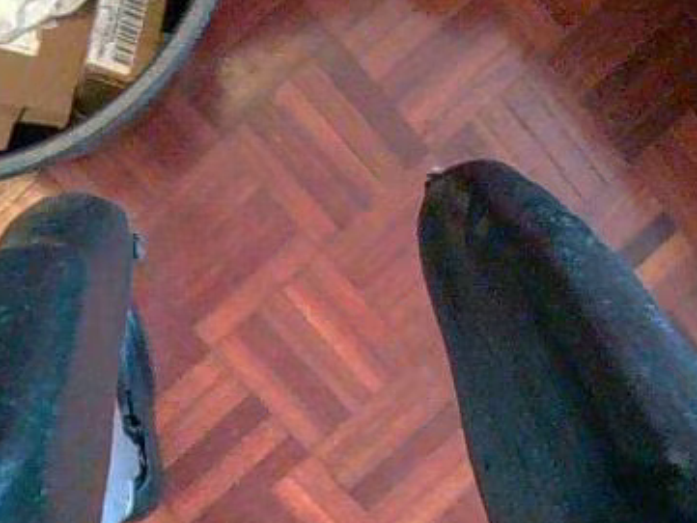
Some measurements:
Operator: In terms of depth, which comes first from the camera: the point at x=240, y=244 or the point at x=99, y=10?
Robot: The point at x=240, y=244 and the point at x=99, y=10 differ in depth, and the closer of them is the point at x=99, y=10.
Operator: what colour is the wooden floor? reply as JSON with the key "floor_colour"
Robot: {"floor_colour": "reddish brown"}
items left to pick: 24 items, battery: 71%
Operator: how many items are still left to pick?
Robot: There are 24 items left to pick.
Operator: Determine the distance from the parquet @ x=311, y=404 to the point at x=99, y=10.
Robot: The direct distance between the parquet @ x=311, y=404 and the point at x=99, y=10 works out to 36.0 cm.
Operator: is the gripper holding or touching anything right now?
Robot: No, the gripper is open and there's nothing between its fingers.
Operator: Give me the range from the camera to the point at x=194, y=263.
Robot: Looking through the camera, the point at x=194, y=263 is about 64.6 cm away.
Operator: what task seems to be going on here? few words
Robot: Unclear, maybe moving near a container
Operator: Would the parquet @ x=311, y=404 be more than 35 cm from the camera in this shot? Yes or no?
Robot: yes
